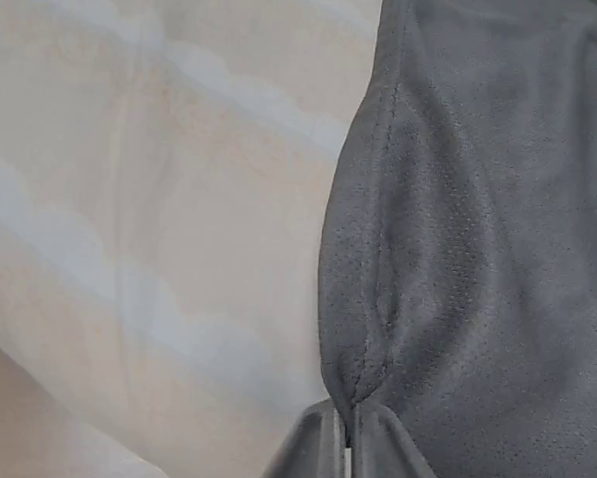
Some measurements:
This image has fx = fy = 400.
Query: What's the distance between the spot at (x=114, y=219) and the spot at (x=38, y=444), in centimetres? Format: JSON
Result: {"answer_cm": 45.9}
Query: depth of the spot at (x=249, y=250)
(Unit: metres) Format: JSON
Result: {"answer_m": 0.117}
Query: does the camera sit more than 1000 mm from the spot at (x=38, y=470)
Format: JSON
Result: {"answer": false}
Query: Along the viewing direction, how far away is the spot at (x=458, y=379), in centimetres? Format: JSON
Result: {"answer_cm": 11.7}
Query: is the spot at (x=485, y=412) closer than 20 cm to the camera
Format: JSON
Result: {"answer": true}
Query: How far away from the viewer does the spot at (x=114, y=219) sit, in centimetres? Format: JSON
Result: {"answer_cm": 11.0}
